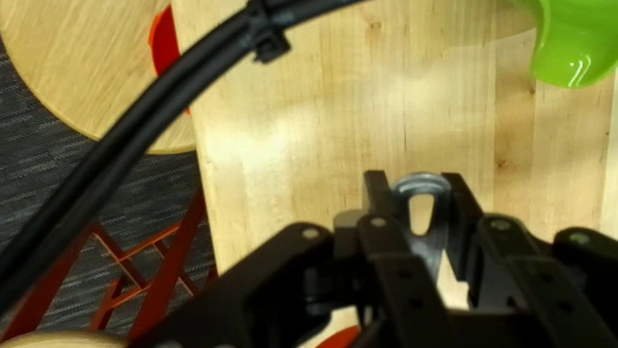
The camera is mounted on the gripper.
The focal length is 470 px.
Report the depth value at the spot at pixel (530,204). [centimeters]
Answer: Looking through the camera, the spot at pixel (530,204) is about 31.3 cm away.
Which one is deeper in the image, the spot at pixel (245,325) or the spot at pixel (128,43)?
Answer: Ranking the spot at pixel (128,43) and the spot at pixel (245,325) by depth, the farther comes out as the spot at pixel (128,43).
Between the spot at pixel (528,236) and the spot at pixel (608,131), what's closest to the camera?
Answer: When the spot at pixel (528,236) and the spot at pixel (608,131) are compared by distance to the camera, the closer is the spot at pixel (528,236).
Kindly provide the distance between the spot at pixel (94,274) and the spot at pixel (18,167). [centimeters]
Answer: The 3D distance between the spot at pixel (94,274) and the spot at pixel (18,167) comes to 36.2 cm.
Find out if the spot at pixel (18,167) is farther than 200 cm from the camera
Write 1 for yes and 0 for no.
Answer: 0
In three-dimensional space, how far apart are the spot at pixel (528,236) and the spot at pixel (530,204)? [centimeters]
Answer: The real-world distance between the spot at pixel (528,236) and the spot at pixel (530,204) is approximately 21.2 cm.
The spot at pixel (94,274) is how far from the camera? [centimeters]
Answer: The distance between the lens and the spot at pixel (94,274) is 140.3 cm.
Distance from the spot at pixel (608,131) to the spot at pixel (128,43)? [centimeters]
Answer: A straight line from the spot at pixel (128,43) to the spot at pixel (608,131) would be 50.5 cm long.
